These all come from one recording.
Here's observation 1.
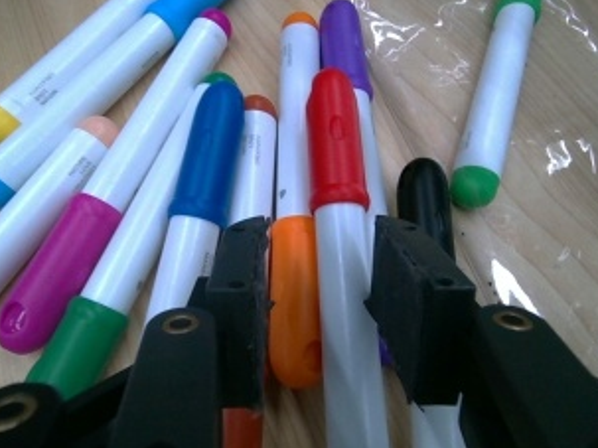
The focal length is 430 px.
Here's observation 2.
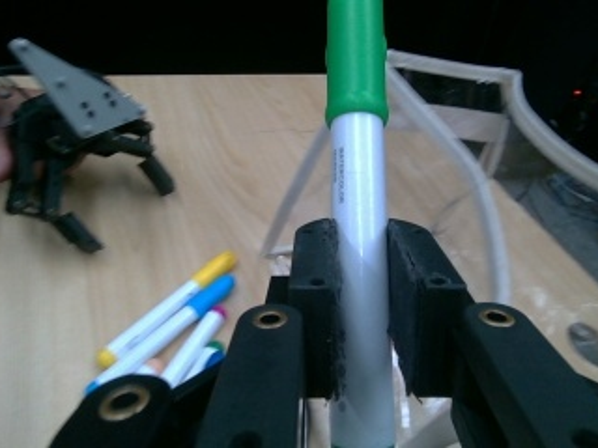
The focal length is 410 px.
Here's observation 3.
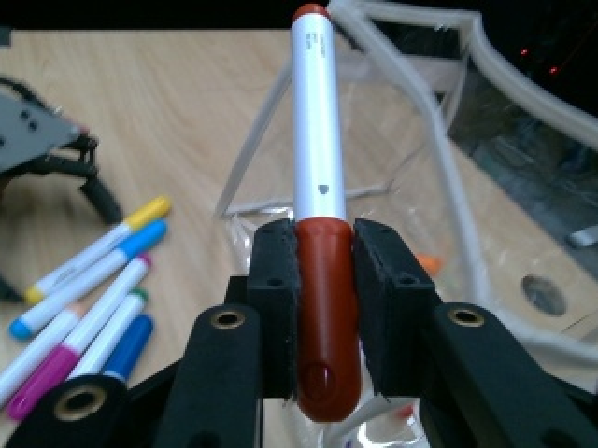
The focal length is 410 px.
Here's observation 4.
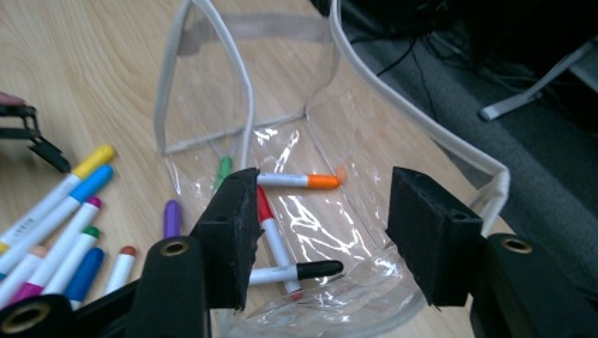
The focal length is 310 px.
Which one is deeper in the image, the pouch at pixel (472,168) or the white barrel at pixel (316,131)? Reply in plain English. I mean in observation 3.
Between the white barrel at pixel (316,131) and the pouch at pixel (472,168), the more distant from the lens is the pouch.
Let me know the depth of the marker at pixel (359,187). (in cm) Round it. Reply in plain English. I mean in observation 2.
The marker at pixel (359,187) sits 11 centimetres from the camera.
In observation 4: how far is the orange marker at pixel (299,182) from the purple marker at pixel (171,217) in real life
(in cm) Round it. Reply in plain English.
The distance from the purple marker at pixel (171,217) to the orange marker at pixel (299,182) is 15 centimetres.
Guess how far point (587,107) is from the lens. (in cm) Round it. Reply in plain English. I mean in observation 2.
From the lens, point (587,107) is about 171 centimetres away.
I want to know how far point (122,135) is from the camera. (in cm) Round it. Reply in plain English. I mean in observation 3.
The estimated depth of point (122,135) from the camera is 42 centimetres.
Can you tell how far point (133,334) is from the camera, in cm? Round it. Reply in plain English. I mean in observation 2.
Looking through the camera, point (133,334) is about 31 centimetres away.
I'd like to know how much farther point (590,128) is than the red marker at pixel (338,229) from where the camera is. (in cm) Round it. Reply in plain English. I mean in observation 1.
Relative to the red marker at pixel (338,229), point (590,128) is further back by 5 centimetres.
